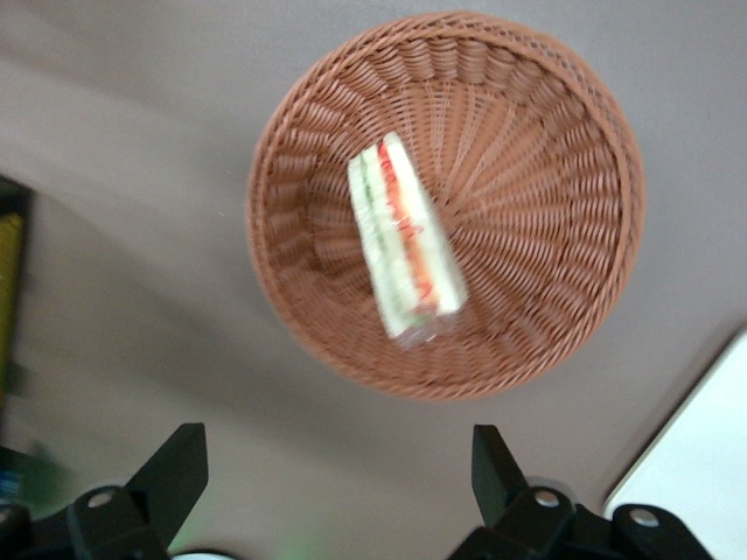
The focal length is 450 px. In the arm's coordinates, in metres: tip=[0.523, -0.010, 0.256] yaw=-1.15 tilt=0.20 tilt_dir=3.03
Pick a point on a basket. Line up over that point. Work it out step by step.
Basket: at (519, 142)
Going straight down, the gripper lands at: (378, 292)
Error right in the image ≈ 0.101 m
Error up in the image ≈ 0.092 m
Image right, in the arm's axes = (cos(yaw), sin(yaw)) = (cos(-1.15), sin(-1.15)) = (0.408, -0.913)
Image up, in the arm's axes = (-sin(yaw), cos(yaw)) = (0.913, 0.408)
Move = error right * image right + error up * image up = 0.101 * (0.408, -0.913) + 0.092 * (0.913, 0.408) = (0.125, -0.055) m
Target = tip + move = (0.523, -0.010) + (0.125, -0.055) = (0.648, -0.065) m
Distance to move = sqrt(0.125^2 + (-0.055)^2) = 0.137 m
Lined up before moving (within 0.02 m)? 0.137 >= 0.02, so no
